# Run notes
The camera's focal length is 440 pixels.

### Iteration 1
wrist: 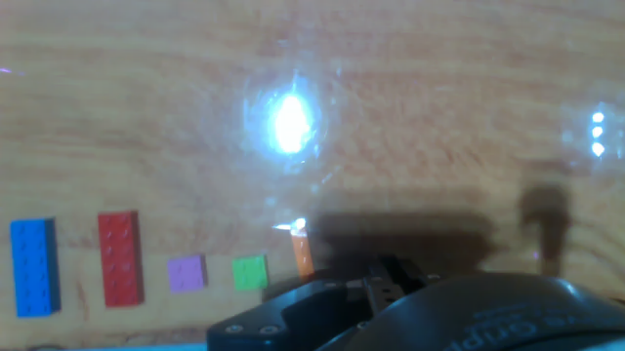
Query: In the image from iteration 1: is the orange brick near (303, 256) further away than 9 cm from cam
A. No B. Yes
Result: B

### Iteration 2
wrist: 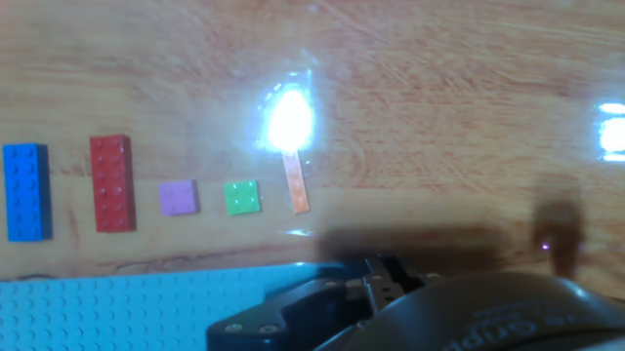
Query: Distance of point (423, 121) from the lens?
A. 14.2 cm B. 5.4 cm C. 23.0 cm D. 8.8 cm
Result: C
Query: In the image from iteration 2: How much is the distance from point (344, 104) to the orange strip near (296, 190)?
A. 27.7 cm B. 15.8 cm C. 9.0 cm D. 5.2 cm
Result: D
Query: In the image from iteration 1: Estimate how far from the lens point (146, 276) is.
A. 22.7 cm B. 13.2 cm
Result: A
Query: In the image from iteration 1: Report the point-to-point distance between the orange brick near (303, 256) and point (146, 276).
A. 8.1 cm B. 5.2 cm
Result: A
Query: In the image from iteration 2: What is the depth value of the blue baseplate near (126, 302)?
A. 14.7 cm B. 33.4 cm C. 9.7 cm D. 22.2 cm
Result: D
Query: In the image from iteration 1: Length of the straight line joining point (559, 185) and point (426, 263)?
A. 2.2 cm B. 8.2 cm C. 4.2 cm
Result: B
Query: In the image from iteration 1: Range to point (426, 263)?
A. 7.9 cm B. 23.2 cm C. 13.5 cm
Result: B
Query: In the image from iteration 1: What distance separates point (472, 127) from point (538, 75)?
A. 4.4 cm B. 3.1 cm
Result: A
